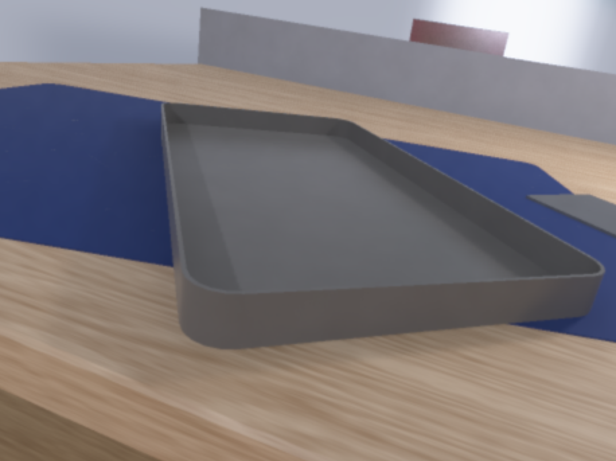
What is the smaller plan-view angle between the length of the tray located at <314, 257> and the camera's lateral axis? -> 73°.
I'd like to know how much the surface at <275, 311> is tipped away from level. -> 90°.
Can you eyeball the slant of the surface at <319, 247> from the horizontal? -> 0°.
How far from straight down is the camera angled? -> 68°.
